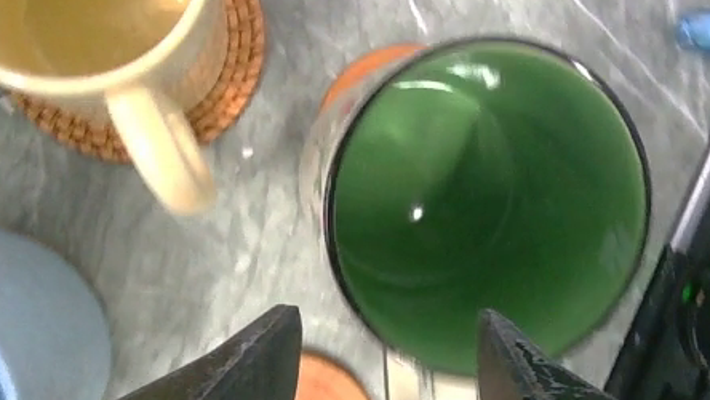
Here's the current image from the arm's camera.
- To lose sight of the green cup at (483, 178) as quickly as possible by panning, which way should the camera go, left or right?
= left
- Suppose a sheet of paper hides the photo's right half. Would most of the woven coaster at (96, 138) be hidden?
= no
